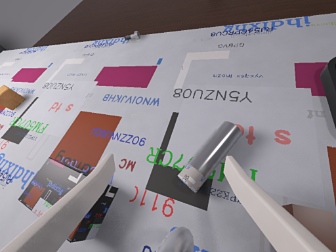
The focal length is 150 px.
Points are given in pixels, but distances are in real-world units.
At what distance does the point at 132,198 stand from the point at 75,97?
215mm

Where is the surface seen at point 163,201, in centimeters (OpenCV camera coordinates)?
(-0.5, 7.1, 14.2)

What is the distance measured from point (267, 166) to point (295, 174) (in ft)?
0.07

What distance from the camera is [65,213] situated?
2.56 inches

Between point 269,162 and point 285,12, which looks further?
point 285,12

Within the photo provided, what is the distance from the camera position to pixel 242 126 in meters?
0.16

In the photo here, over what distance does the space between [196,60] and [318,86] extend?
0.15 meters

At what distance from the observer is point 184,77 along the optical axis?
0.22 meters

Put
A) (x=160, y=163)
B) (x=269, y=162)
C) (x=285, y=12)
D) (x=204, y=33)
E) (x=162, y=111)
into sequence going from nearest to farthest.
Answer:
(x=269, y=162)
(x=160, y=163)
(x=162, y=111)
(x=204, y=33)
(x=285, y=12)

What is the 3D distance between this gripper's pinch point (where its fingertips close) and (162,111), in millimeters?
103

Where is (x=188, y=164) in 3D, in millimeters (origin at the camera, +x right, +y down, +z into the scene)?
(18, 35, 135)

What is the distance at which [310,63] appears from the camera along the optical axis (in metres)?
0.17

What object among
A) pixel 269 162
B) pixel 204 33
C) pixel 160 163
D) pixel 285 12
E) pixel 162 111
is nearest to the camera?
pixel 269 162

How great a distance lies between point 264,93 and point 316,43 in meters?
0.10

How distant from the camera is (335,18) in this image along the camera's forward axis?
19.8 cm

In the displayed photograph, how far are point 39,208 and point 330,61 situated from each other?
1.047ft

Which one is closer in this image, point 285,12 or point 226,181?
point 226,181

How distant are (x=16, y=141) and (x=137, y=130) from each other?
22.7 centimetres

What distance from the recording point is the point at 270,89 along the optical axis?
0.17 meters

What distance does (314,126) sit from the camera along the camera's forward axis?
0.14 metres

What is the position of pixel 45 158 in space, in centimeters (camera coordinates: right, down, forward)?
(-17.5, 4.6, 21.4)

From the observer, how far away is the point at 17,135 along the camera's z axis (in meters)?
0.26

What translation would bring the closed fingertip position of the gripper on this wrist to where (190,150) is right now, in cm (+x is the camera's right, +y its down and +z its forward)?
(2.2, -0.1, 5.3)

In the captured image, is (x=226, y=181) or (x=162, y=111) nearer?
(x=226, y=181)

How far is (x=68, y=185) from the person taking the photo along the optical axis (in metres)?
0.14

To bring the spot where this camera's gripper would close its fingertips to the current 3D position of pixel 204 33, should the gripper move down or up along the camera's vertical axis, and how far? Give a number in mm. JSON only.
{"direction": "up", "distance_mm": 189}
